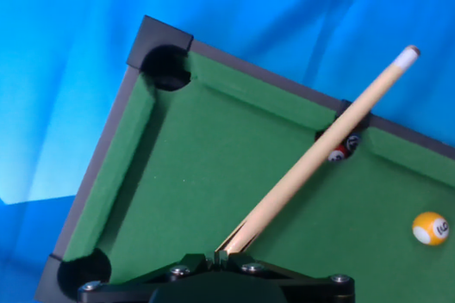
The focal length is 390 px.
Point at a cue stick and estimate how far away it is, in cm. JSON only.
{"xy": [262, 214], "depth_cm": 27.9}
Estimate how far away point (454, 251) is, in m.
0.323
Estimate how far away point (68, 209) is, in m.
0.374
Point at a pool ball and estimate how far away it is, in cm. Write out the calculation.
Position in the image: (431, 226)
Opposite edges: (423, 243), (437, 214)
Size in the image = √((437 − 423)² + (243 − 214)²) = 32 px
Physical size ≈ 2.5 cm
Depth = focal length × physical size / size in the image = 390 × 2.5 / 32 = 30.5 cm
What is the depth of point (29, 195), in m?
0.373
